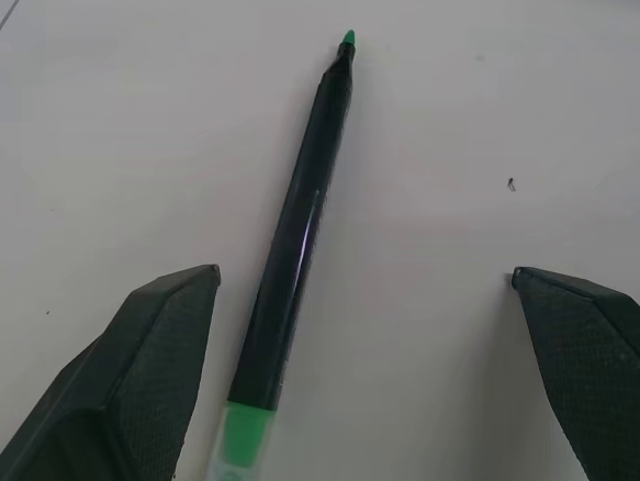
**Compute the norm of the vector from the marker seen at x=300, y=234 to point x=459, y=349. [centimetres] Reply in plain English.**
Going straight from the marker seen at x=300, y=234 to point x=459, y=349 covers 4.4 cm.

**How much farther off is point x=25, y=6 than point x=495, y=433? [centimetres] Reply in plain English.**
Point x=25, y=6 sits deeper in the scene than point x=495, y=433, by 6.1 cm.

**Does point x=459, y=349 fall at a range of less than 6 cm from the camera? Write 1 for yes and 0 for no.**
0

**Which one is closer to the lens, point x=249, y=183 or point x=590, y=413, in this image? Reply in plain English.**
Checking point x=249, y=183 against point x=590, y=413, the one with less depth is point x=590, y=413.

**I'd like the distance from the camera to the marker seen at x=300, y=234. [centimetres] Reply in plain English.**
The distance between the lens and the marker seen at x=300, y=234 is 9.8 cm.

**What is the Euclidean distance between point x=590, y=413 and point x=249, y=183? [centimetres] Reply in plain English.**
The straight-line distance between point x=590, y=413 and point x=249, y=183 is 8.9 cm.

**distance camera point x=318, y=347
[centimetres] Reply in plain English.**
From the lens, point x=318, y=347 is about 9.9 cm away.

